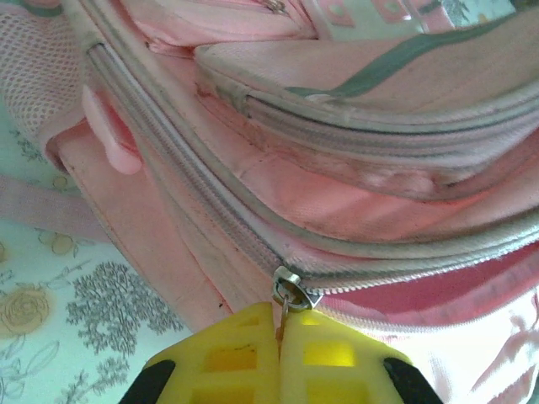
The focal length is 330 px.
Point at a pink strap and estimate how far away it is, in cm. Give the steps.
Location: (36, 206)
Edge pixels: (49, 229), (59, 193)
Apparent size = sqrt((59 - 49)^2 + (229 - 193)^2) = 37 px
True size: about 2.5 cm
Depth = focal length * true size / apparent size = 330 * 2.5 / 37 = 22.3 cm
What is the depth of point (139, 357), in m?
0.210
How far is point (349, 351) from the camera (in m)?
0.068
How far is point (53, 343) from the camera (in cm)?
19.6
